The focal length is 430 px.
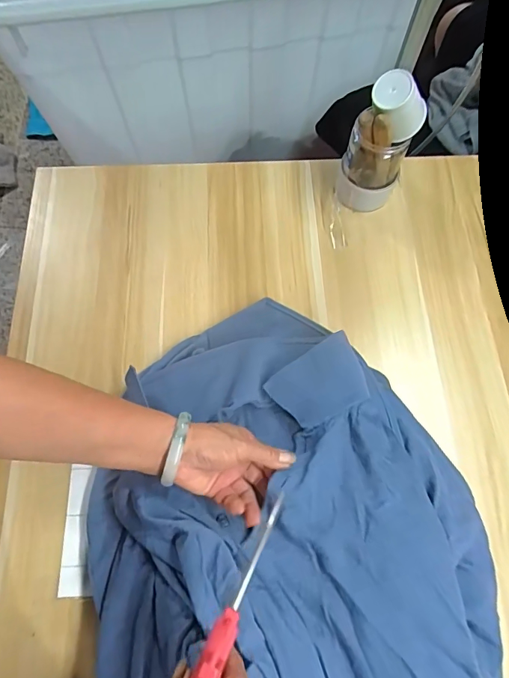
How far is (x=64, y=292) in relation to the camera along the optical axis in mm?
578

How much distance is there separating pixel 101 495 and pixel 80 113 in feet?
2.641

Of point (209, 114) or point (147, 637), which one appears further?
point (209, 114)

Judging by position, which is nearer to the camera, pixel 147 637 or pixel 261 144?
pixel 147 637

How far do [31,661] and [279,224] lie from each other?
586 mm

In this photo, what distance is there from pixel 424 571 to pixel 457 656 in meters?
0.064

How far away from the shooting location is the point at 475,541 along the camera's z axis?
16.83 inches

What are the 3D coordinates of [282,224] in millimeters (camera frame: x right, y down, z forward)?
(40, -165, 615)

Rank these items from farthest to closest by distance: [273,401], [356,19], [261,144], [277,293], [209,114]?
1. [261,144]
2. [209,114]
3. [356,19]
4. [277,293]
5. [273,401]

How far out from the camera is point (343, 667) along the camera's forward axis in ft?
1.200

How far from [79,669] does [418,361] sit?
0.500m

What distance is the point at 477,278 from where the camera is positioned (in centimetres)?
58.7

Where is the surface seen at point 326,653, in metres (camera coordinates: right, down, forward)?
(0.063, 0.274, 0.372)

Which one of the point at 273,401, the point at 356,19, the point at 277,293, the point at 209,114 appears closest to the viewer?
the point at 273,401

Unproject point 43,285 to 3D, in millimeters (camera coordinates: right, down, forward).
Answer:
(-285, -72, 576)

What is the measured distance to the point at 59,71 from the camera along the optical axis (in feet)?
2.601

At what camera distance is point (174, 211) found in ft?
2.017

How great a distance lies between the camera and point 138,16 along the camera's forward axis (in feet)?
2.380

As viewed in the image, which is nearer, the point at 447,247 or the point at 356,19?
the point at 447,247

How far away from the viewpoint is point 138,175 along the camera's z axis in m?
0.616

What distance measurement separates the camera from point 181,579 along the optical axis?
408 mm

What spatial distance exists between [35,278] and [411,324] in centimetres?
50.8

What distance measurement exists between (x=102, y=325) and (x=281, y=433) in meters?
0.277
